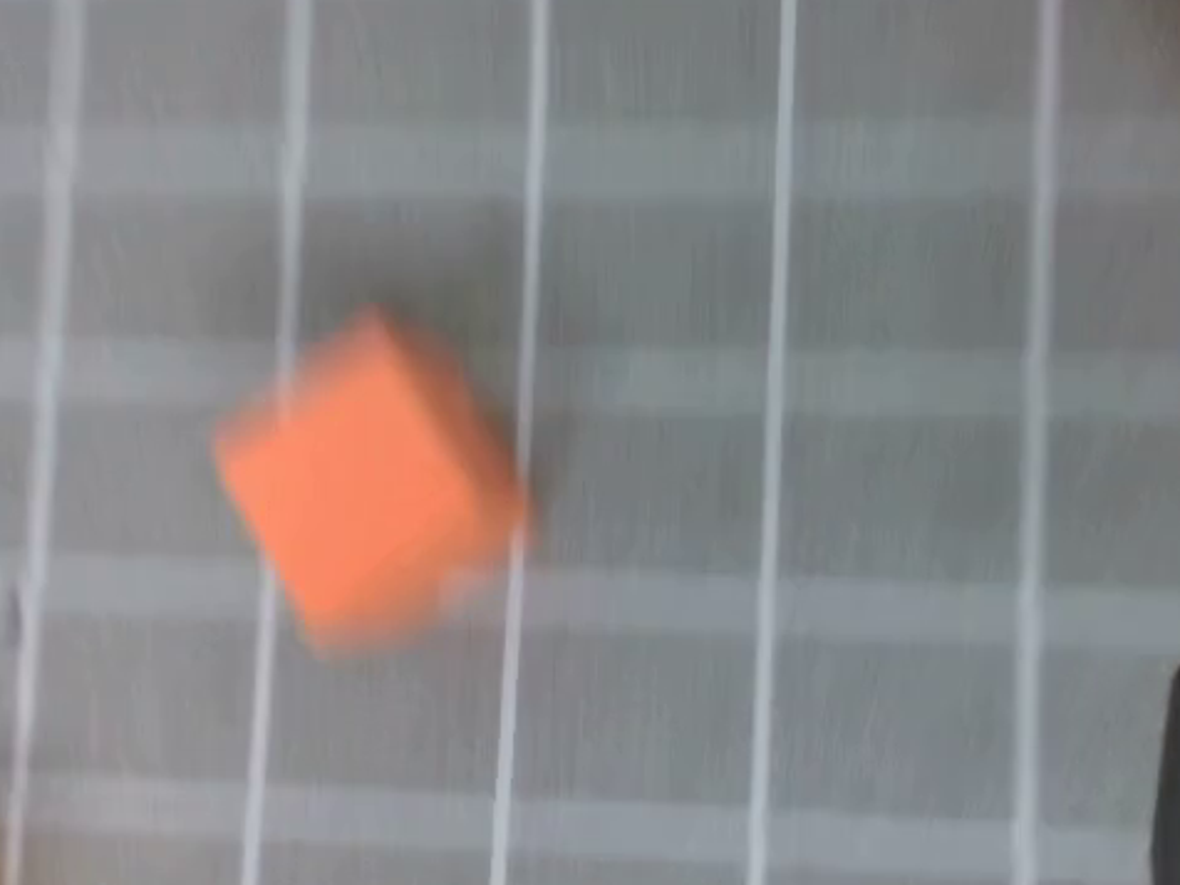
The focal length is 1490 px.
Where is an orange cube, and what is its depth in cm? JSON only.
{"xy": [370, 479], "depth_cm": 26.5}
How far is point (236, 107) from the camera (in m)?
0.314
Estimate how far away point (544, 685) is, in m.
0.294
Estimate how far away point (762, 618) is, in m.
0.292
